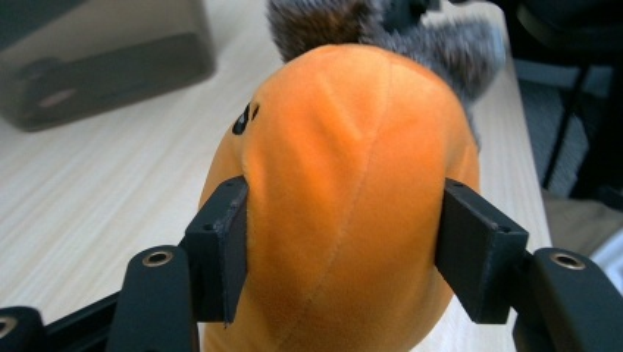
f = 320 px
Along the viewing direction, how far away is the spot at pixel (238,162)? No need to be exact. about 4 in
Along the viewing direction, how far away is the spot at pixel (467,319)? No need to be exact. about 7 in
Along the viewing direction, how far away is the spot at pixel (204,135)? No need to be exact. about 11 in
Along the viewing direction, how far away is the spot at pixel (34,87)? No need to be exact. about 10 in
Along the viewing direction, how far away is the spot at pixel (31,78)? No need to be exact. about 10 in
